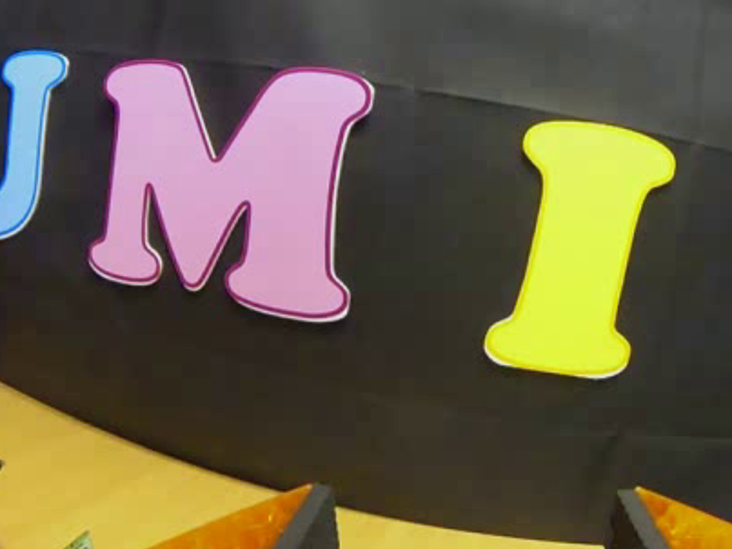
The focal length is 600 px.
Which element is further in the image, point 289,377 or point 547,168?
point 289,377

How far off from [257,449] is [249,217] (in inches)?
13.24

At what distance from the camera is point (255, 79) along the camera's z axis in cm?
62.8

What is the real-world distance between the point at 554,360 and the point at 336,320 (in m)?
0.246

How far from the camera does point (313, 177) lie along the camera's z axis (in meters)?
0.625

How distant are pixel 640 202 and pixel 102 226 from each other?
649 mm

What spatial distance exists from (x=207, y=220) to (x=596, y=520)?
0.627 m

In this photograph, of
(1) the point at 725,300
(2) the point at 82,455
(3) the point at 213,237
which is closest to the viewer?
(1) the point at 725,300

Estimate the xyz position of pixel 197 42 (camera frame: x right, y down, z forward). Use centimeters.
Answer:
(-21.8, -31.1, 63.8)

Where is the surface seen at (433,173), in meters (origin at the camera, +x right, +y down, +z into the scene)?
(0.070, -0.121, 0.603)

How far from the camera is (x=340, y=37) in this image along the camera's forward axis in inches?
23.73

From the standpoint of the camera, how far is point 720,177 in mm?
536

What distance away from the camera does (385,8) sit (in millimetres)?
589

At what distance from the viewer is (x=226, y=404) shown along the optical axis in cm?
71.1

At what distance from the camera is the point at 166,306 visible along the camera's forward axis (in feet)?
2.286

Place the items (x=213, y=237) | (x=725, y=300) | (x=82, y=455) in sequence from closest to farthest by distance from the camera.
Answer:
(x=725, y=300) < (x=213, y=237) < (x=82, y=455)

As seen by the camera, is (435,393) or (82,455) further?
(82,455)

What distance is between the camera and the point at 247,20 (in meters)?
0.622

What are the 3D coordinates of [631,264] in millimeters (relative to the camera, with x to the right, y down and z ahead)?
(281, -9, 573)

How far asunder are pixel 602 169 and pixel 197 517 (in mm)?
677

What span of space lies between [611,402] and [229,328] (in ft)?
1.486

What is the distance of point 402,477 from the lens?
0.677m

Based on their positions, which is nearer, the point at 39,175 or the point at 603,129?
the point at 603,129
